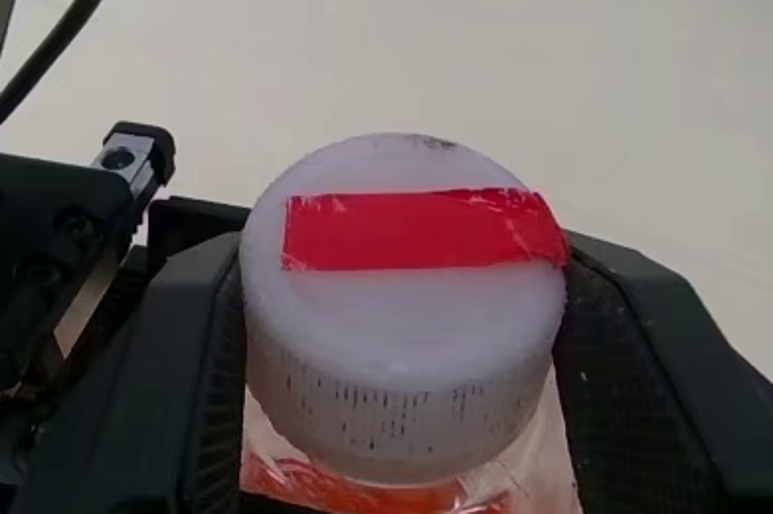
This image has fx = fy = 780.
(1) Can you estimate how wide the cap @ x=404, y=273 actually is?
A. 5.7 centimetres
B. 9.3 centimetres
C. 3.5 centimetres
Solution: C.
(2) the depth at the cap @ x=404, y=273?
A. 13.3 centimetres
B. 5.8 centimetres
C. 8.8 centimetres
Solution: C.
